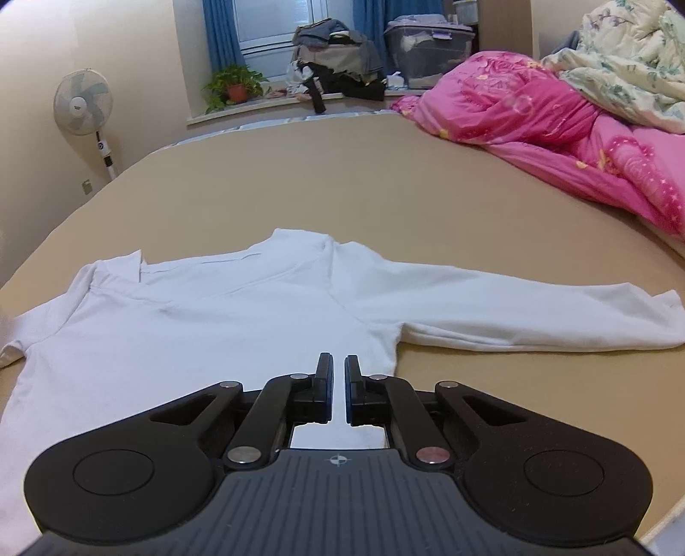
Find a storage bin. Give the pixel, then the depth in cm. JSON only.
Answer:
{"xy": [428, 47], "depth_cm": 153.4}

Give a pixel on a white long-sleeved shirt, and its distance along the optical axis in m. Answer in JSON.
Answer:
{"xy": [206, 317], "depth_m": 0.333}

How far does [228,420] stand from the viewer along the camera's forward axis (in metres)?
0.078

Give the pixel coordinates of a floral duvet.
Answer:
[629, 56]

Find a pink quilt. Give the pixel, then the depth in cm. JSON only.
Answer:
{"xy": [548, 128], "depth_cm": 63.8}

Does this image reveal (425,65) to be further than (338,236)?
Yes

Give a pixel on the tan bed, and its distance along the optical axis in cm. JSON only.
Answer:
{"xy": [385, 184], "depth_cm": 61.9}

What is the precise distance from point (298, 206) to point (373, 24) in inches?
88.09

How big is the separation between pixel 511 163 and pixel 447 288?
59.8cm

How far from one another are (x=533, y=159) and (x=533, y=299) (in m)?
0.523

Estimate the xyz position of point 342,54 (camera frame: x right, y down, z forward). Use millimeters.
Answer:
(6, -1536, 1729)

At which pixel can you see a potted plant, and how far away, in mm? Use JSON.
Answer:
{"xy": [233, 88], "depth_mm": 1900}

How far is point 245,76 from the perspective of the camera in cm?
188.4

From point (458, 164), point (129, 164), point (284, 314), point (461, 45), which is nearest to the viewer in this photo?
point (284, 314)

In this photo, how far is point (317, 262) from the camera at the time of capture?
0.397m

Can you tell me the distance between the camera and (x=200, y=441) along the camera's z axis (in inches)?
2.39

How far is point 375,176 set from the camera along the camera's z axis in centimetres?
66.2

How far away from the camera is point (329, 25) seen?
1.631 metres

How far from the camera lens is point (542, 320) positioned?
29.4 cm

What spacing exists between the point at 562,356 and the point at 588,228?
355 millimetres

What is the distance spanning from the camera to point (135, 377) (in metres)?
0.273

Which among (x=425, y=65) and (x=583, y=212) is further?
(x=425, y=65)

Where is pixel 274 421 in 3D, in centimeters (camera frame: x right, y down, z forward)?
(-1.6, 3.3, 7.3)
